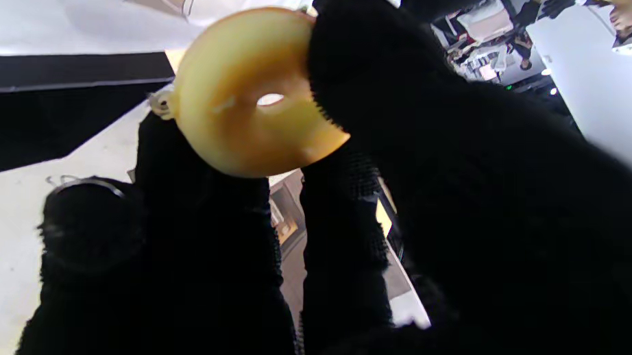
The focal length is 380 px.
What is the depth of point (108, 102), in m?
0.284
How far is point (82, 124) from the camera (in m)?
0.301
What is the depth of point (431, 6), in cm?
24.1
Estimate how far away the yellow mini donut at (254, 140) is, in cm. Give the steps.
Actual size ≈ 4.3 cm
Opposite edges: (220, 20), (267, 175)
Size in pixels = √((267 − 220)² + (175 − 20)²) = 162 px
Distance from the camera = focal length × actual size ÷ size in pixels = 380 × 4.3 ÷ 162 = 10.1 cm
